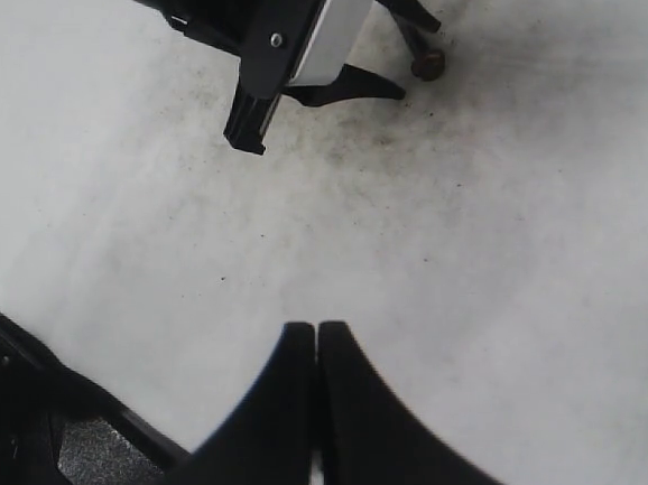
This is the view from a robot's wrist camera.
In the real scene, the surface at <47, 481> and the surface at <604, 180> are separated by 0.478 m, point to point.
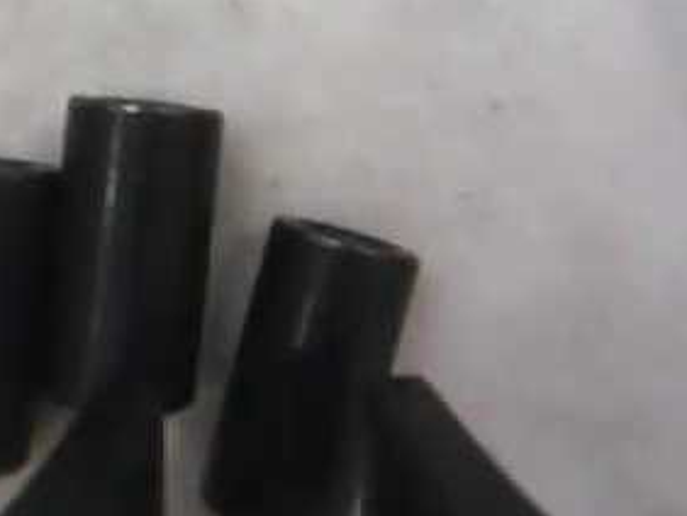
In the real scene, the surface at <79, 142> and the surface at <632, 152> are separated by 0.067 m, point to point.
